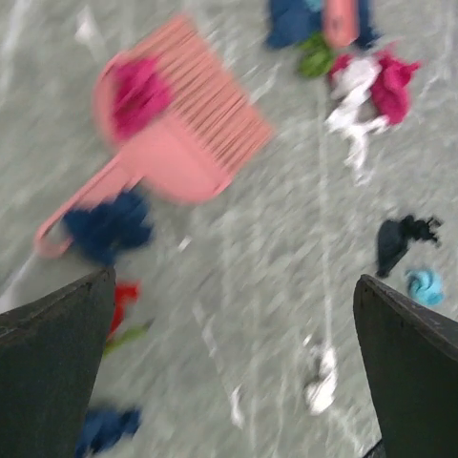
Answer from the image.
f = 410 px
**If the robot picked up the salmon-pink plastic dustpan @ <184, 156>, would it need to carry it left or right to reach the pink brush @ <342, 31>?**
right

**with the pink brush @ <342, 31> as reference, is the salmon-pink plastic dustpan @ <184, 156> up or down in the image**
down

